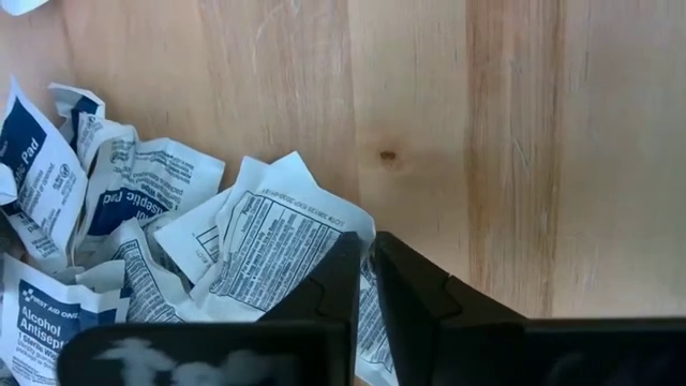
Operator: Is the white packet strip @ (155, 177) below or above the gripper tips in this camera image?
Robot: above
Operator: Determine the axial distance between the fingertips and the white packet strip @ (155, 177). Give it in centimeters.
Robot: about 0.7cm
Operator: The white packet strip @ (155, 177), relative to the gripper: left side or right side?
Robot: left
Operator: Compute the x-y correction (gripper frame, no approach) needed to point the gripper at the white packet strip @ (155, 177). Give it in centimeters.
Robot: left by 6.9cm and up by 2.1cm
